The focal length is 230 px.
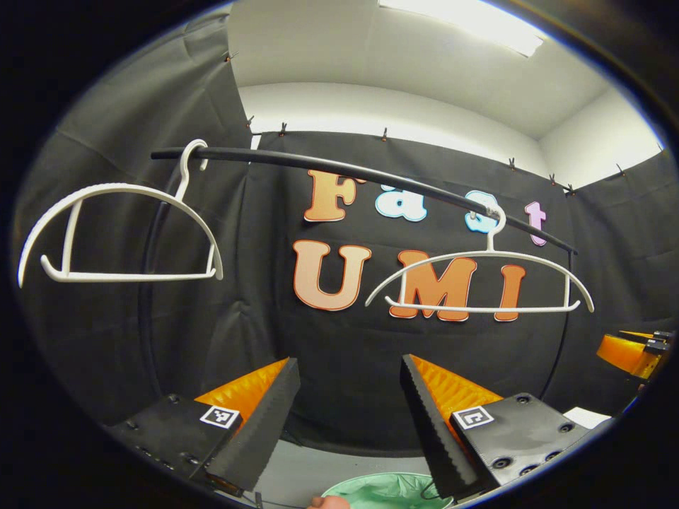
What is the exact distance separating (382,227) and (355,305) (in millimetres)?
374

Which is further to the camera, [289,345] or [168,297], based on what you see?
[289,345]

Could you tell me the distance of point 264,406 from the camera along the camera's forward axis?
0.09 metres

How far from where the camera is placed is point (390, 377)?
819 millimetres

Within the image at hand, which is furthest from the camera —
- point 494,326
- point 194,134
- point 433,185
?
point 433,185

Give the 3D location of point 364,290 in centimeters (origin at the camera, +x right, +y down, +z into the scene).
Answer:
(9.8, 16.4, 87.7)

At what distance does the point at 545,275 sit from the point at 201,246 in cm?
150.4

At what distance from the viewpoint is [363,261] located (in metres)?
0.88

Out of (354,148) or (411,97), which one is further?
(411,97)

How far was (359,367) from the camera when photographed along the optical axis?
0.85 meters

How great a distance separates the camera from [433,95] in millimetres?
1650

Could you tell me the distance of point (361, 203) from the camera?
3.005 ft

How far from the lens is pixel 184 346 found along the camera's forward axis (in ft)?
1.81

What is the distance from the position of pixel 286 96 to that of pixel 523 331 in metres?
2.72

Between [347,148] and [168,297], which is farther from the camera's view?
[347,148]

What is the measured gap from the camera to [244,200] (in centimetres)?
95.8

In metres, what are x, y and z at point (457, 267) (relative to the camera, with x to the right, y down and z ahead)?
(0.478, 0.060, 0.830)

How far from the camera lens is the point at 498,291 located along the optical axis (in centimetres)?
78.4

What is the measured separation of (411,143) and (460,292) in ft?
2.84

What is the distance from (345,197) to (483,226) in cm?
63.5

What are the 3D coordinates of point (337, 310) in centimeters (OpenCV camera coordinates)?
(-0.8, 25.5, 87.7)

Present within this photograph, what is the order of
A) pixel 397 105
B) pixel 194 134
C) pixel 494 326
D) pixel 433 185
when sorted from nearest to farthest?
pixel 194 134 → pixel 494 326 → pixel 433 185 → pixel 397 105

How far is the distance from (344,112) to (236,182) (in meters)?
1.38
